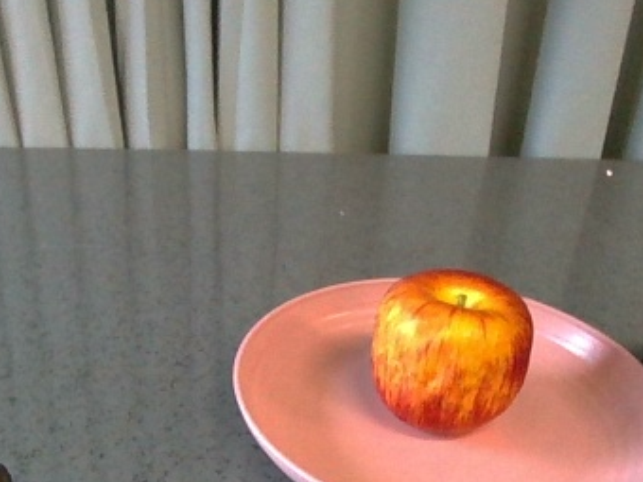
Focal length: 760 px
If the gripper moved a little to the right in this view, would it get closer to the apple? yes
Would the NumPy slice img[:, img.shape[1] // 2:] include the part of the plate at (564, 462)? yes
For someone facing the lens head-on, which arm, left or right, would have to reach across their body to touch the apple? right
